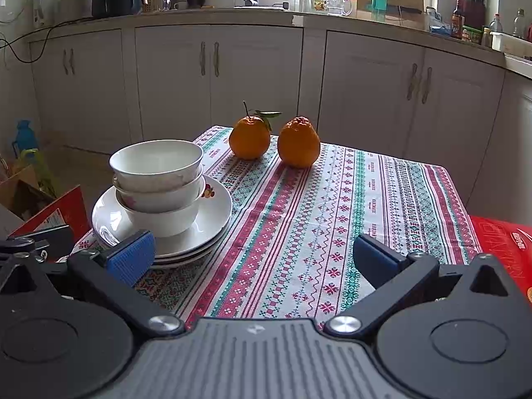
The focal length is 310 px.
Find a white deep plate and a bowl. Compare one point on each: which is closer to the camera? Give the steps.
White deep plate: pixel (112, 224), depth ≈ 35.8 cm
Bowl: pixel (163, 201), depth ≈ 30.8 cm
Compare the depths: 30.8 < 35.8
Closer to the camera: bowl
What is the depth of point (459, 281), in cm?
6.8
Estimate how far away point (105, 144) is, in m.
1.547
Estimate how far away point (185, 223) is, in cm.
34.5
